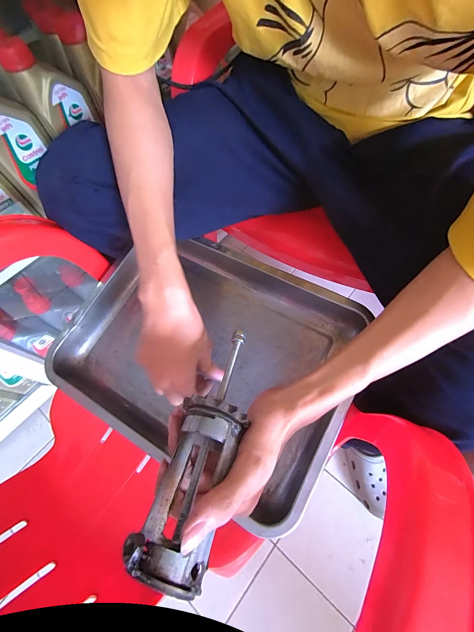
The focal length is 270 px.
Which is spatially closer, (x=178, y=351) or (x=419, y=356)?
(x=419, y=356)

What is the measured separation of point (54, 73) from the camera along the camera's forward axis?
403 mm

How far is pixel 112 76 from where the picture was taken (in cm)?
26.7

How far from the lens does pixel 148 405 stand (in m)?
0.383

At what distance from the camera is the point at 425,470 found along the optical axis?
0.189 meters

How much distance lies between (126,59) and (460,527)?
0.448 m

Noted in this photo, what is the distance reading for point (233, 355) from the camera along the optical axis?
0.262m

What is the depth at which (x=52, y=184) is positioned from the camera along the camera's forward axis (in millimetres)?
310

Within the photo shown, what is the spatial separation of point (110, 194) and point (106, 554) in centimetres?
41.8

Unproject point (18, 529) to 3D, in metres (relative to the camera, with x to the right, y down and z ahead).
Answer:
(-0.242, 0.236, 0.296)

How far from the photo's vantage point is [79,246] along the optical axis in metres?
0.387

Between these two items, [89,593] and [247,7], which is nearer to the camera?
[247,7]

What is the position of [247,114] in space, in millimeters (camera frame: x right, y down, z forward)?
(15, -290, 385)

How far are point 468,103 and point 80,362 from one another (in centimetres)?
63.4

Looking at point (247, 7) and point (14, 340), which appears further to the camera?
point (14, 340)

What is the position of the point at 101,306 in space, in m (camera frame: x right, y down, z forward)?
(-0.212, -0.015, 0.421)

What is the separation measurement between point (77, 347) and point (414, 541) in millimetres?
437

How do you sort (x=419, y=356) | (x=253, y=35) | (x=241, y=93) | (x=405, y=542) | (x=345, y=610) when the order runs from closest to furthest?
(x=405, y=542) < (x=419, y=356) < (x=253, y=35) < (x=241, y=93) < (x=345, y=610)

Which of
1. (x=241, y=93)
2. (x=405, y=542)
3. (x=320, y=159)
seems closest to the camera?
(x=405, y=542)

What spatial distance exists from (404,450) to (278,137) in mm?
399

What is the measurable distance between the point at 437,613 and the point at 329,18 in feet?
1.449

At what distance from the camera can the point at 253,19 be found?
248 mm

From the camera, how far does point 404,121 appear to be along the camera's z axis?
0.343m
